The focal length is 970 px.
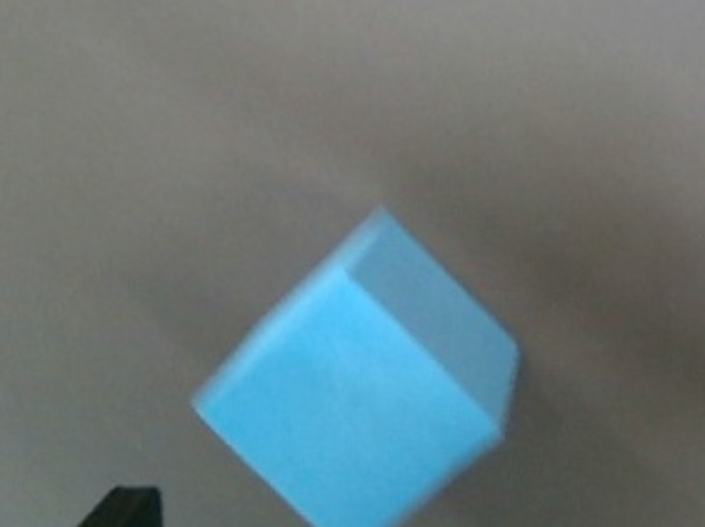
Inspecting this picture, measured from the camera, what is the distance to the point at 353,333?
8.92 inches

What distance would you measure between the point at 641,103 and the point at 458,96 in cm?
5.7

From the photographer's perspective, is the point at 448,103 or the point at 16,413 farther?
the point at 16,413

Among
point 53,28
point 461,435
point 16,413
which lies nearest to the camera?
point 461,435

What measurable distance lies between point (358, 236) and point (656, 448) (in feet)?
0.40

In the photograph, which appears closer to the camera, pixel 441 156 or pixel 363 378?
pixel 363 378

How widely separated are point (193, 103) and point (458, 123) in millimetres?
86

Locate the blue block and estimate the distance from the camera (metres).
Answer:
(361, 410), 0.232 metres

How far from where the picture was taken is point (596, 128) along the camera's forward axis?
11.18 inches

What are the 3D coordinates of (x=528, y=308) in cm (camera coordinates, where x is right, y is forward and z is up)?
(5.7, 31.0, -1.4)

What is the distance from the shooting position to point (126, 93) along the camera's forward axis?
0.32 m

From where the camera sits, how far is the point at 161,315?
13.78 inches

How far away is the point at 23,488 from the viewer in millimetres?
389

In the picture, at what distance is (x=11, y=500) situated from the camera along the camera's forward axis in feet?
1.29

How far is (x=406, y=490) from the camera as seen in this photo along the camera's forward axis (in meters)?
0.24

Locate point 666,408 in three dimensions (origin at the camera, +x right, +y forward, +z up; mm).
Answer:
(102, 310, -47)

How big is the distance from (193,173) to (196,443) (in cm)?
9.7

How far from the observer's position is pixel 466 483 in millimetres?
339
